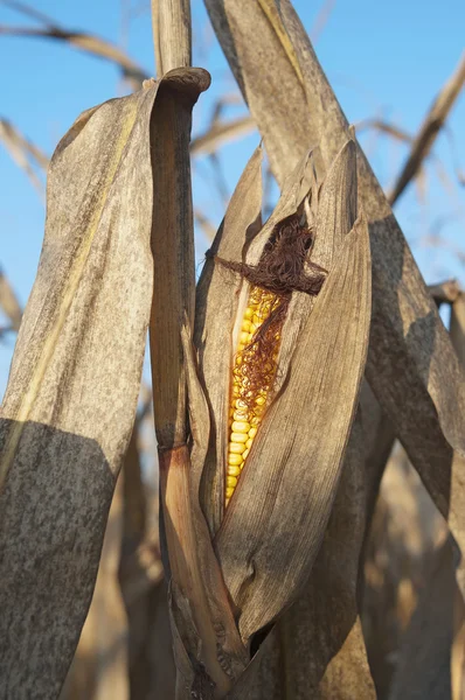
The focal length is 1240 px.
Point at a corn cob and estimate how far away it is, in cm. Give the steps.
Location: (251, 379)
Edges: (226, 503), (265, 291)
Span in the image = √((265 − 226)² + (503 − 291)²) = 216 px
Physical span ≈ 11.6 cm
Distance = focal length × physical span / span in the image = 1240 × 11.6 / 216 = 66.6 cm
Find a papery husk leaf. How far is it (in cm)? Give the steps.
Location: (299, 449)
Edges: (243, 638), (362, 218)
Span in the image = √((362 − 243)² + (638 − 218)²) = 437 px
Physical span ≈ 22.8 cm
Distance = focal length × physical span / span in the image = 1240 × 22.8 / 437 = 64.7 cm
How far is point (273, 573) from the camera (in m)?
0.643
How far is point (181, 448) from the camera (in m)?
0.656
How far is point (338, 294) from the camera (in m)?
0.653
